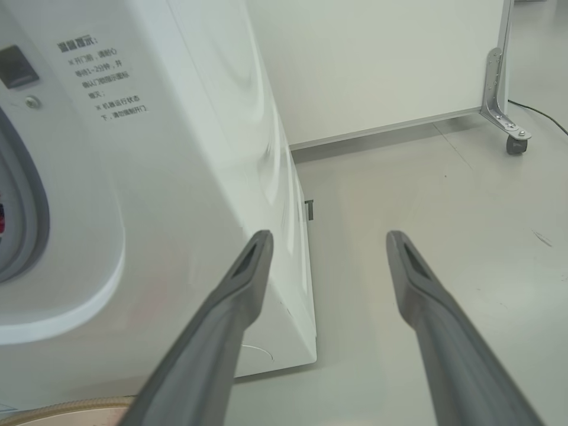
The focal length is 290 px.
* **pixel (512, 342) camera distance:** 0.36 m
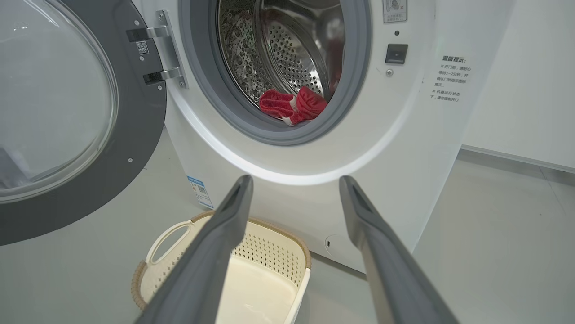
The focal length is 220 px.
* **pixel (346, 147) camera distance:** 0.33 m
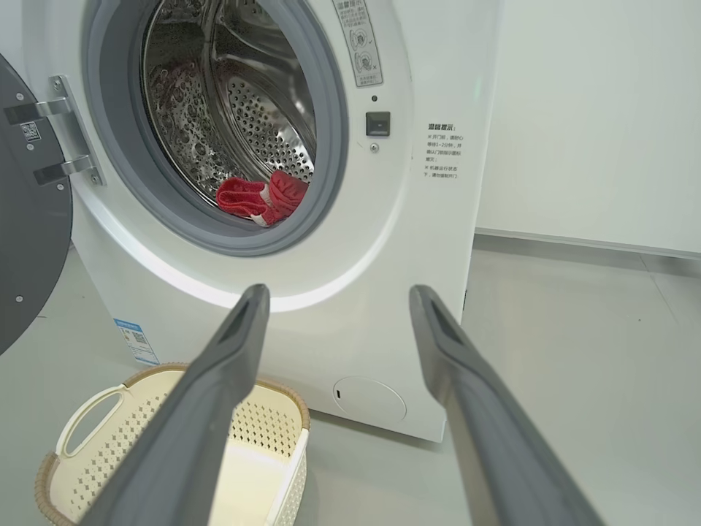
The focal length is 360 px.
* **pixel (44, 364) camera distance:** 0.67 m
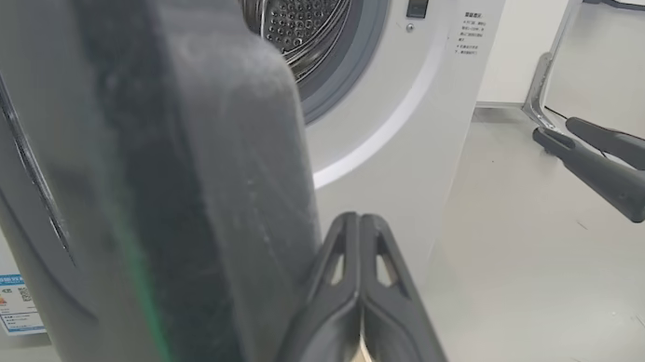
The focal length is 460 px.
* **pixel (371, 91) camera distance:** 0.49 m
